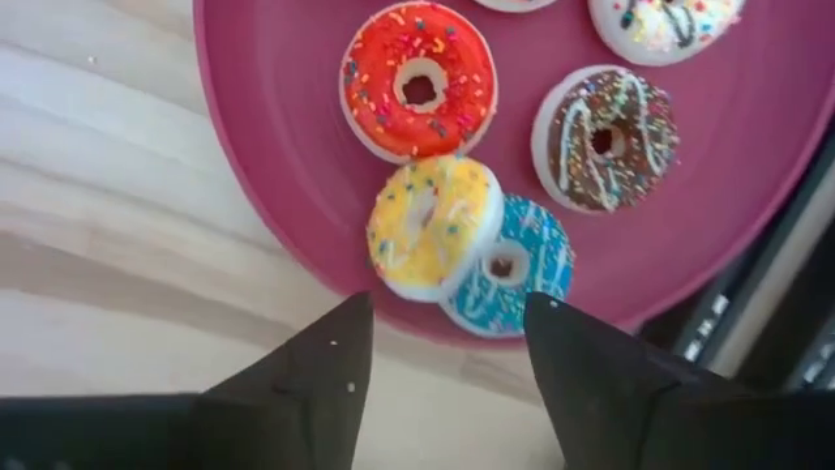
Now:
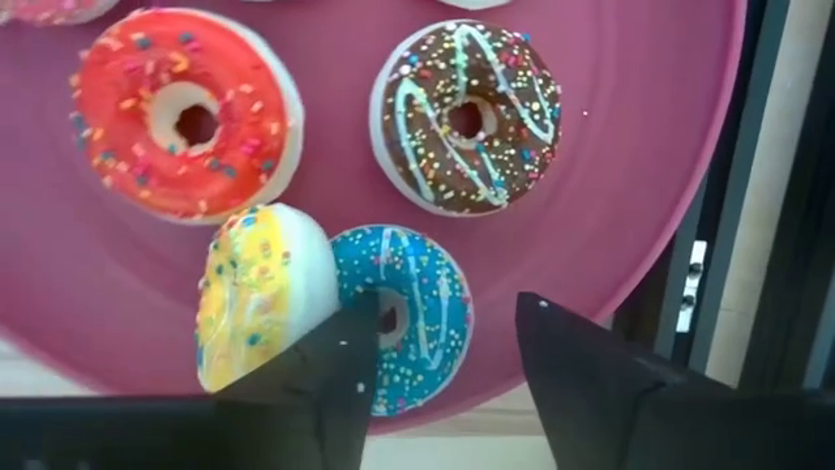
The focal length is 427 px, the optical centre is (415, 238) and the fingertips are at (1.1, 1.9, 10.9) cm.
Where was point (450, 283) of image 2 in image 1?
[567, 255]
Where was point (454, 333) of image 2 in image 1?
[561, 291]
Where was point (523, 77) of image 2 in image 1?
[658, 124]
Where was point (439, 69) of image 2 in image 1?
[604, 100]
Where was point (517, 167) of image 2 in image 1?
[631, 185]
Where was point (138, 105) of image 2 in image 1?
[396, 65]
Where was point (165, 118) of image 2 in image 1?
[402, 79]
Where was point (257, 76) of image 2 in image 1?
[485, 72]
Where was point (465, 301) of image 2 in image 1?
[572, 271]
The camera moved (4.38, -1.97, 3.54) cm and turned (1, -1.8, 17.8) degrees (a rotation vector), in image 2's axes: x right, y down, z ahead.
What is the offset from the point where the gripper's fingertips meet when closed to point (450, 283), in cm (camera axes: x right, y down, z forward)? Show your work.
Match in image 1: (567, 255)
Lens distortion: small
Without the rotation = (567, 255) rotated by (-1, 1.8, -17.8) degrees = (581, 213)
Disparity in x = 581 − 450 = 131 px
Pixels from centre = 581 − 415 = 166 px
Depth = (focal length × move right − pixels from centre × move ahead) / disparity = (427 × 4.38 − 166 × 3.54) / 131 = (1870.26 − 587.64) / 131 = 1282.62 / 131 = 9.8 cm
Right of the camera = (x − centre x) × depth / focal length = (450 − 415) × 9.8 / 427 = 0.8 cm
Down from the camera = (y − centre y) × depth / focal length = (283 − 238) × 9.8 / 427 = 1.0 cm
From the fingertips = (right, down, depth) − fingertips = (0.8, 1.0, 9.8) − (1.1, 1.9, 10.9) = (-0.3, -0.9, -1.1) cm
Between the fingers? maybe
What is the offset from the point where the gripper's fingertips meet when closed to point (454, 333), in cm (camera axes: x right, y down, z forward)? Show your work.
Match in image 1: (561, 291)
Lens distortion: small
Without the rotation = (561, 291) rotated by (-1, 1.8, -17.8) degrees = (587, 249)
Disparity in x = 587 − 454 = 133 px
Pixels from centre = 587 − 415 = 172 px
Depth = (focal length × move right − pixels from centre × move ahead) / disparity = (427 × 4.38 − 172 × 3.54) / 133 = (1870.26 − 608.88) / 133 = 1261.38 / 133 = 9.5 cm
Right of the camera = (x − centre x) × depth / focal length = (454 − 415) × 9.5 / 427 = 0.9 cm
Down from the camera = (y − centre y) × depth / focal length = (333 − 238) × 9.5 / 427 = 2.1 cm
From the fingertips = (right, down, depth) − fingertips = (0.9, 2.1, 9.5) − (1.1, 1.9, 10.9) = (-0.2, 0.2, -1.4) cm
Between the fingers? yes
